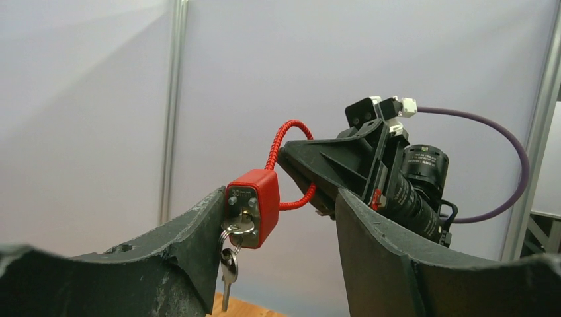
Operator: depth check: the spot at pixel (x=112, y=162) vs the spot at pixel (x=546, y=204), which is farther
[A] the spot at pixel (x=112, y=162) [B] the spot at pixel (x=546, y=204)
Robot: B
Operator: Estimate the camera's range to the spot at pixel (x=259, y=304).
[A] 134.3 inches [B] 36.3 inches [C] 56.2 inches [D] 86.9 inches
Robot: B
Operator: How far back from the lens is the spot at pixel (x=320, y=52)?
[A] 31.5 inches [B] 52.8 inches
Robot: A
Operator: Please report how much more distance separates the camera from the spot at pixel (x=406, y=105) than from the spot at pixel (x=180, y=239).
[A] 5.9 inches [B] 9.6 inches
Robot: B
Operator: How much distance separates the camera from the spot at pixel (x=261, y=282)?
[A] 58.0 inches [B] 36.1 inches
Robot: B
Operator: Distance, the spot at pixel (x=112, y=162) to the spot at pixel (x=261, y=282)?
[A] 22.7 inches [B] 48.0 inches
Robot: A
